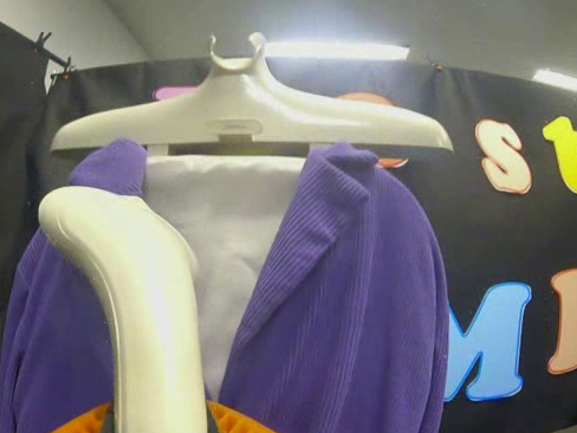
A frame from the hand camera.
Camera-to-point at [123, 428] range? Use cm. about 9 cm
Distance, the point at [123, 428] to the point at [427, 50]? Use cm. about 338 cm
What is the depth value of the point at [427, 421]? Use cm. about 24 cm
Between the point at [133, 17] and the point at [427, 50], which is nearer the lens? the point at [133, 17]
Distance of the point at [110, 89] from camera < 190 cm? Return a boolean. true
Looking at this photo, would you say the point at [62, 302] is nearer to the camera than the point at [176, 38]? Return a boolean. true
